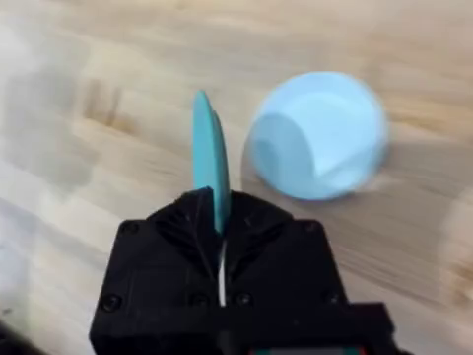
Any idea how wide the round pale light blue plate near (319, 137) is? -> Somewhere near 11.8 centimeters.
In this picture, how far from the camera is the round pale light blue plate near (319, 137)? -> 32.4 centimeters from the camera.
